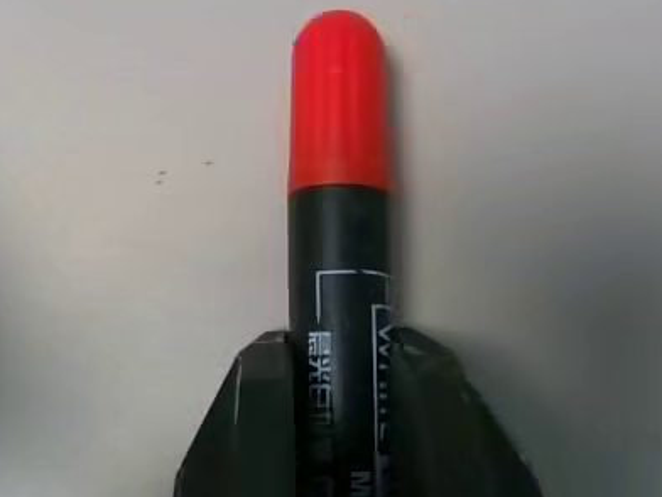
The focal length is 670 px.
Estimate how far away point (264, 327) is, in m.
0.12
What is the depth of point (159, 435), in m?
0.12
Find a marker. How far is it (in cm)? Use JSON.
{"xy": [341, 156], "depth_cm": 10.9}
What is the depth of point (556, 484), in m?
0.12
